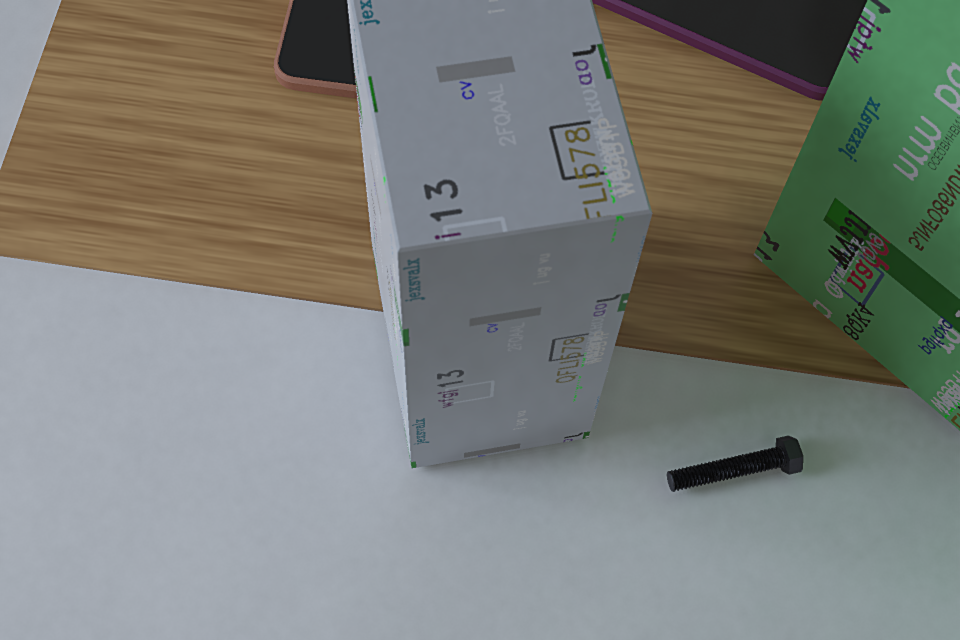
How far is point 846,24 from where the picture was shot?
556mm

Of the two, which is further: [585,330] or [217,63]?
[217,63]

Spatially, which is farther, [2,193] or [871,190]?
[2,193]

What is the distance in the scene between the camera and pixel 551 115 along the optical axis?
0.345 meters

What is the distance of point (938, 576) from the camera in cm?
46.5

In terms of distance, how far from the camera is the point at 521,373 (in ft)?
1.355

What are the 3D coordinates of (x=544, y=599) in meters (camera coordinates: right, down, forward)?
(0.022, 0.097, 0.458)

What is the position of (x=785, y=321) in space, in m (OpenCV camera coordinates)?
(0.117, 0.001, 0.504)

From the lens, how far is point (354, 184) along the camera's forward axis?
0.526 meters

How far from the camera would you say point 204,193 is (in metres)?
0.522

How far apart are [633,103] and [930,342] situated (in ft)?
0.523

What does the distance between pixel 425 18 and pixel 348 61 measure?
0.622ft

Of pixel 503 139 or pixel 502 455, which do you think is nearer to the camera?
pixel 503 139

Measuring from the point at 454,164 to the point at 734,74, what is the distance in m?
0.252

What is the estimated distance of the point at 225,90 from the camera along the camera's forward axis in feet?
1.784

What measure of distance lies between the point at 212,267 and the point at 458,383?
0.143 metres

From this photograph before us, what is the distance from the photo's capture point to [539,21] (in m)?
0.358

